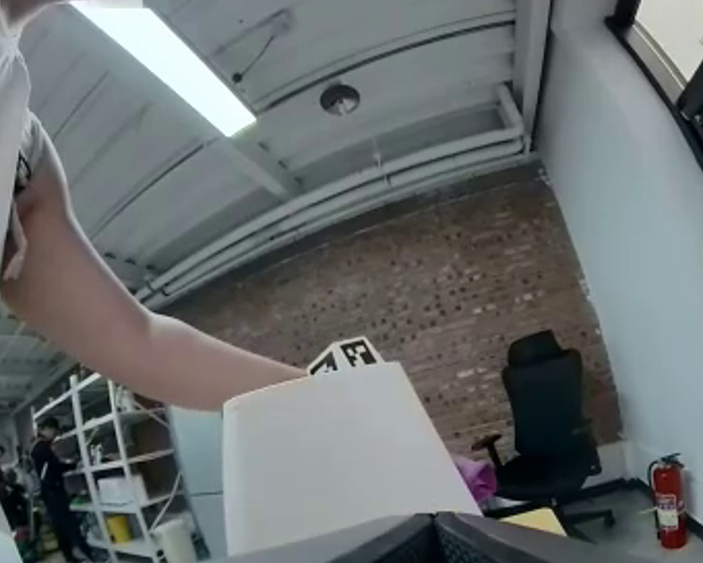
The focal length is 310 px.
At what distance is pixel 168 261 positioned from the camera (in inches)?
128.16

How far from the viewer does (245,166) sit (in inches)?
84.35

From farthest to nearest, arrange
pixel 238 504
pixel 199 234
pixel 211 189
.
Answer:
pixel 199 234, pixel 211 189, pixel 238 504

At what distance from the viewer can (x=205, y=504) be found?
6.137 feet

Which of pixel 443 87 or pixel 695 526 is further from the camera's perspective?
pixel 443 87

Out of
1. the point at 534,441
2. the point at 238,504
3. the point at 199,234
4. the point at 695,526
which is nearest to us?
the point at 238,504

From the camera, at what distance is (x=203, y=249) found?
8.734ft

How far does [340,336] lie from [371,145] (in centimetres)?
146.6

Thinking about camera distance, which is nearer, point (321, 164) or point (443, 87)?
point (443, 87)

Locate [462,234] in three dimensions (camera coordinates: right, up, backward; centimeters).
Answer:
(78.8, 36.3, -222.7)

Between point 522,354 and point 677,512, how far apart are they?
1162mm

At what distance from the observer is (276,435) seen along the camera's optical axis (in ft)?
0.567

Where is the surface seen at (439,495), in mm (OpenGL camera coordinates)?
(48, -129, -154)

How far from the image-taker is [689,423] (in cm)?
73.1

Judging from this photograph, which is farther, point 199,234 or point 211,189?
point 199,234

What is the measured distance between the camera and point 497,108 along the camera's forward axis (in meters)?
2.129

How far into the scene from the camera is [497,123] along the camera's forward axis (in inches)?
89.39

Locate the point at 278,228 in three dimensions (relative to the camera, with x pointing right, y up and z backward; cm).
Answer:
(-57.0, 41.3, -255.0)

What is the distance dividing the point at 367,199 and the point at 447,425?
1.771 metres

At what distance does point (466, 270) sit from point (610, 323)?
3.444 ft

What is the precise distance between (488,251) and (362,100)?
1.326 metres

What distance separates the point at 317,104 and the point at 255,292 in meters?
1.578

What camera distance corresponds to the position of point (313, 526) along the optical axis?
14.1cm
